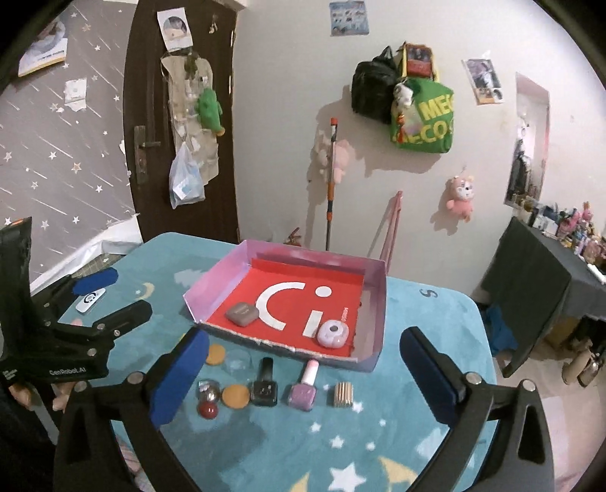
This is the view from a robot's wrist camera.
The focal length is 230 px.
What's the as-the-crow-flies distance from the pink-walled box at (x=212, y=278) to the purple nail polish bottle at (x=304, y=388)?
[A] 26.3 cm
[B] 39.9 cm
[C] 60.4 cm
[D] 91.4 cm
[A] 26.3 cm
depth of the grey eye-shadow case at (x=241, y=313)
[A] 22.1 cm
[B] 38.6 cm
[B] 38.6 cm
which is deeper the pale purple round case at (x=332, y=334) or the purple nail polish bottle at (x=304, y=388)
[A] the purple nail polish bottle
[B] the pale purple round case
[B] the pale purple round case
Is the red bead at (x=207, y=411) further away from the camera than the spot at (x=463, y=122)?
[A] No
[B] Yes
[A] No
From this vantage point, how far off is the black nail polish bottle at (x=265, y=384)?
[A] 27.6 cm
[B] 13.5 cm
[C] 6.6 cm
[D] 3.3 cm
[A] 27.6 cm
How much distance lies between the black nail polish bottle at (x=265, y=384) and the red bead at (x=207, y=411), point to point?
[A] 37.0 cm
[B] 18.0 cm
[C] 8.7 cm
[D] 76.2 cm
[C] 8.7 cm
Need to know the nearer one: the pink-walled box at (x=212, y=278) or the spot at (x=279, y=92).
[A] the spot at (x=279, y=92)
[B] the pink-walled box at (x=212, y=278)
[B] the pink-walled box at (x=212, y=278)
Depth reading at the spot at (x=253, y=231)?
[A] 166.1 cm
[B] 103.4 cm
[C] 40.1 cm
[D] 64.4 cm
[A] 166.1 cm
